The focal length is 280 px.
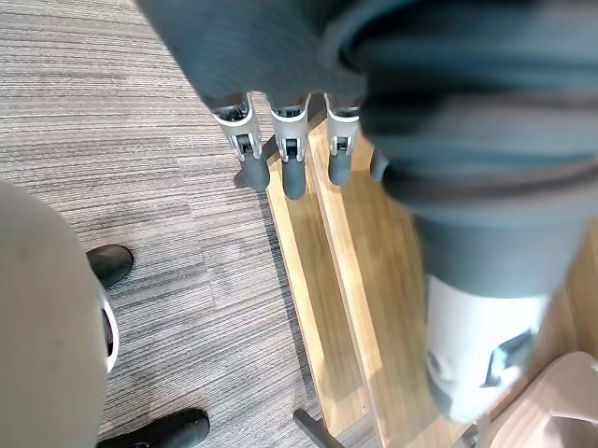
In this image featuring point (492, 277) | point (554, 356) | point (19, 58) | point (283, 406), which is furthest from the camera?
point (283, 406)

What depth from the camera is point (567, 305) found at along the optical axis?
301 mm

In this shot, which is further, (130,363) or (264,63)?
(130,363)

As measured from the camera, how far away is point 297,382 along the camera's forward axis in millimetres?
612

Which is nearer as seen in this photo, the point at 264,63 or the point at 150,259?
the point at 264,63

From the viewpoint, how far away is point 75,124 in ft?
1.498

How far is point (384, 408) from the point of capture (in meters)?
0.359

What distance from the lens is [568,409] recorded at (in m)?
0.224

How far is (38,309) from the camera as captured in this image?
0.487ft

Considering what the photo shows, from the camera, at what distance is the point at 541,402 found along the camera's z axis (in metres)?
0.231

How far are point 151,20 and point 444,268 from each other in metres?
0.085

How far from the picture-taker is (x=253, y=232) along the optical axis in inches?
23.19

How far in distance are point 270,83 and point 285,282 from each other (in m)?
0.566

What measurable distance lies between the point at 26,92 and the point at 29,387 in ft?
1.689

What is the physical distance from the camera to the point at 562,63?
0.041 m

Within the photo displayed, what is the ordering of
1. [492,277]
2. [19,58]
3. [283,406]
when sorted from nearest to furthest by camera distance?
1. [492,277]
2. [19,58]
3. [283,406]

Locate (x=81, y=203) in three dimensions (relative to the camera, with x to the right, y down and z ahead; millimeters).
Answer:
(-364, -46, 453)

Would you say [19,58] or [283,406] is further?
[283,406]

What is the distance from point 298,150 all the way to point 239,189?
1.506 ft

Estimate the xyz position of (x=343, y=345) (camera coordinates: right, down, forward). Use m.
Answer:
(0.069, 0.223, 0.550)

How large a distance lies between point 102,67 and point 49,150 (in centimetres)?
16.9

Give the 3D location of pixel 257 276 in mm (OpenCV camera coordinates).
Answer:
(-105, 94, 586)

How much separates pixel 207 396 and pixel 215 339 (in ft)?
0.335
